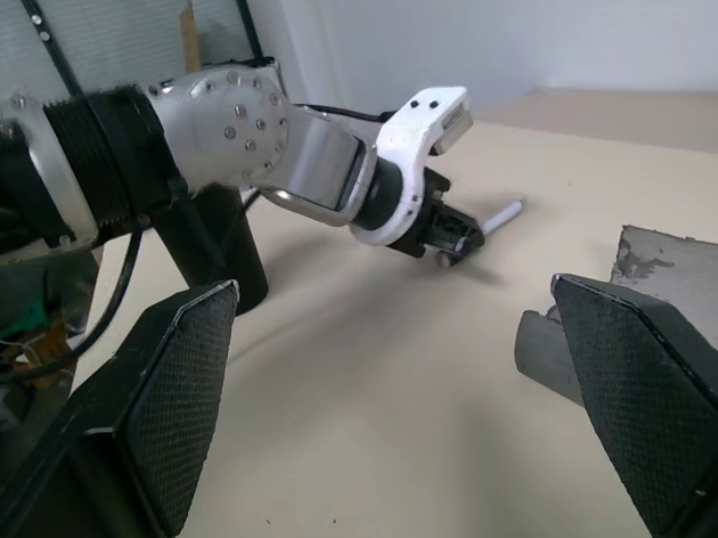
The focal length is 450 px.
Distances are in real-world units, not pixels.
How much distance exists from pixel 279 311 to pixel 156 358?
0.943 ft

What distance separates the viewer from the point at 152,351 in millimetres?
65

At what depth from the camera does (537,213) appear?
1.244 ft

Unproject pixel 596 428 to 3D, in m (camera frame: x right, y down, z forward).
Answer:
(0.045, 0.030, 0.085)

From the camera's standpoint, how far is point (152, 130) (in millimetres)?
195

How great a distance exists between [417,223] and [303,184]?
9.2 centimetres

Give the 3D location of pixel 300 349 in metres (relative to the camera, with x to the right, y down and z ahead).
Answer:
(-0.040, 0.054, 0.300)

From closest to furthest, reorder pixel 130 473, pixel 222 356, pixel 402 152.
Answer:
pixel 130 473, pixel 222 356, pixel 402 152

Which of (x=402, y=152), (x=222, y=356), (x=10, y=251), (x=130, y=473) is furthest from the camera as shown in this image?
(x=402, y=152)

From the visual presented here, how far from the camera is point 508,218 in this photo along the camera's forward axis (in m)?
0.379

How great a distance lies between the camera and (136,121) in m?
0.192

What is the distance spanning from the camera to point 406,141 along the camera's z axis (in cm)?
28.8

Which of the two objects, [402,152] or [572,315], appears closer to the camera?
[572,315]

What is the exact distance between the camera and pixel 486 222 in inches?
14.79

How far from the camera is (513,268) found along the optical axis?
0.319m

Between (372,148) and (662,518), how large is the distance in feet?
0.781

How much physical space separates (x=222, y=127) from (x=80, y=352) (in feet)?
0.470

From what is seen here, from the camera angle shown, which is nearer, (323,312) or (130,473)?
(130,473)

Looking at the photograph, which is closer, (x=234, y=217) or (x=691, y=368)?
(x=691, y=368)

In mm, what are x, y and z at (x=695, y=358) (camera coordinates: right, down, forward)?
(48, 13, 64)

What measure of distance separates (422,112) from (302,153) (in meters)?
0.099

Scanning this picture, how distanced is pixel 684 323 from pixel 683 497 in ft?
0.085

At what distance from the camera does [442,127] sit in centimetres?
29.2
